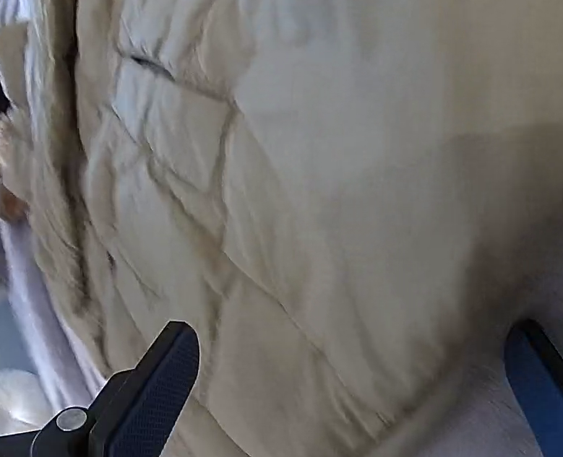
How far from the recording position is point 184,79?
0.150 metres

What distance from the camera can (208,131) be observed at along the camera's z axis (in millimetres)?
142

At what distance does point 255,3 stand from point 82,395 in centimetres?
96.0

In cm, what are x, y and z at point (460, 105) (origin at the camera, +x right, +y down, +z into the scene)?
(2.9, -2.0, 6.8)

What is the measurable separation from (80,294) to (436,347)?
420mm

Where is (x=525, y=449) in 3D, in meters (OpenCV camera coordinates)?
(0.066, 0.064, 0.101)

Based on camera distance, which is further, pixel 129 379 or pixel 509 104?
pixel 129 379

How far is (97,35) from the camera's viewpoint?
0.748 ft

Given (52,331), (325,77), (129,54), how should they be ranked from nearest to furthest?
(325,77)
(129,54)
(52,331)

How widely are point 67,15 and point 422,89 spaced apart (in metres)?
0.267

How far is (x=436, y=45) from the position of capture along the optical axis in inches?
2.69

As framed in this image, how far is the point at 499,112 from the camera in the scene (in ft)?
0.205

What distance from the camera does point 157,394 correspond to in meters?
0.091

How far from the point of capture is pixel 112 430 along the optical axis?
0.074 m

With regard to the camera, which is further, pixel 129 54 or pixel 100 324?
pixel 100 324

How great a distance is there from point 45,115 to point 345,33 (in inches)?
11.42

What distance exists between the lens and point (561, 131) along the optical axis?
0.056m
